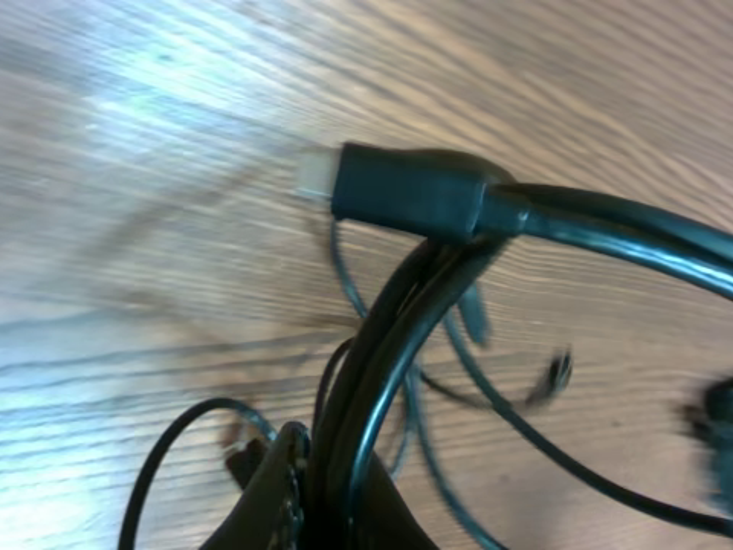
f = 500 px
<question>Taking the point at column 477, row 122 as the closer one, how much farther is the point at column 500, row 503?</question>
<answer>about 10.4 centimetres</answer>
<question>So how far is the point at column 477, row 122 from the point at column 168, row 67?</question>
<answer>about 16.3 centimetres</answer>
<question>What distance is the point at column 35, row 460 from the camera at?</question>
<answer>about 19.8 centimetres</answer>
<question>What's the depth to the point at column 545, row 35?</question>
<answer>about 28.6 centimetres</answer>
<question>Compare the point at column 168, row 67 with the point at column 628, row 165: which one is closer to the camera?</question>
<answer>the point at column 168, row 67</answer>
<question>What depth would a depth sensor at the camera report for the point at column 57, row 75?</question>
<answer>about 17.0 centimetres</answer>
